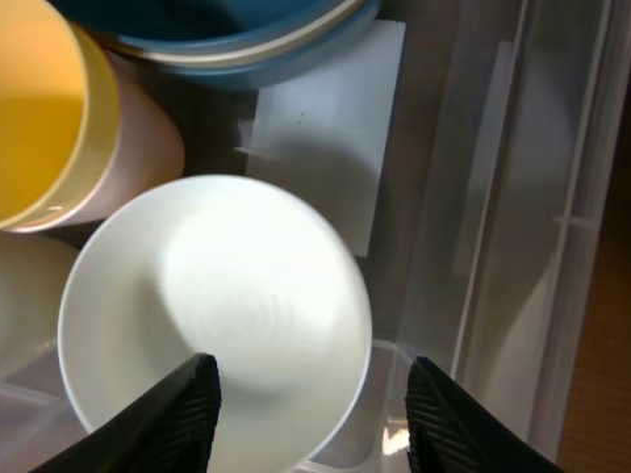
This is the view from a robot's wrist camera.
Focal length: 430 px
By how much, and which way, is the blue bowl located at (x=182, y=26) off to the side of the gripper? 2.5 inches left
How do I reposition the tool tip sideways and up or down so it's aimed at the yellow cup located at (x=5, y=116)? 4.2 inches left / 1.9 inches up
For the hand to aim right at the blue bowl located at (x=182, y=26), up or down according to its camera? up
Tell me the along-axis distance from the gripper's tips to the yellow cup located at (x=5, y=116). approximately 3.1 inches
